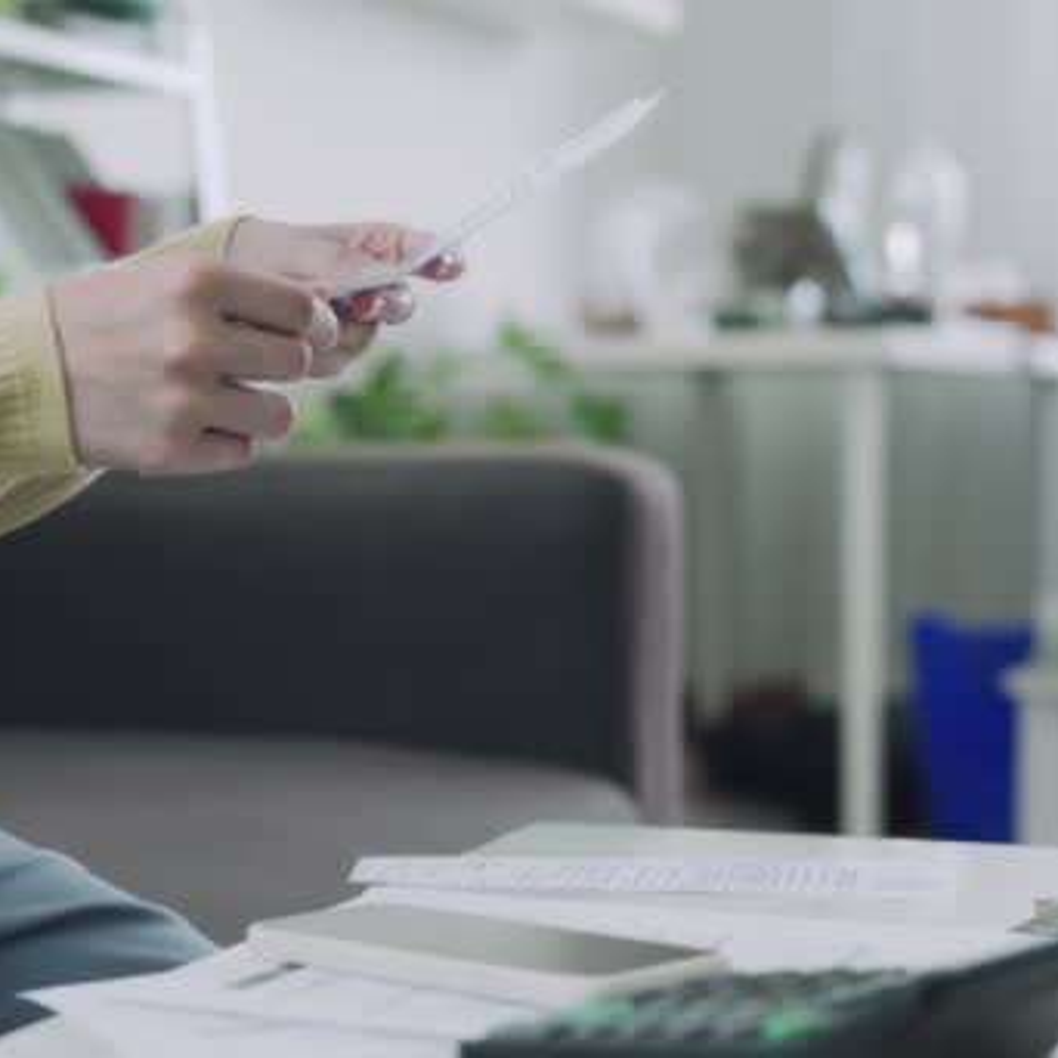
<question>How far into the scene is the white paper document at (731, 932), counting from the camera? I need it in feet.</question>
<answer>5.0 ft</answer>
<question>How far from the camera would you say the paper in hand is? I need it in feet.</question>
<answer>5.4 ft</answer>
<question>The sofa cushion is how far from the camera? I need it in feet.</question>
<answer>7.8 ft</answer>
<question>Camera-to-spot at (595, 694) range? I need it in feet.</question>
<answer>8.8 ft</answer>
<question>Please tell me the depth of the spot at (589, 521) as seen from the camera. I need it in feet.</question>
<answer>8.9 ft</answer>
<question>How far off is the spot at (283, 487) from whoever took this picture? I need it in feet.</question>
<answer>9.1 ft</answer>
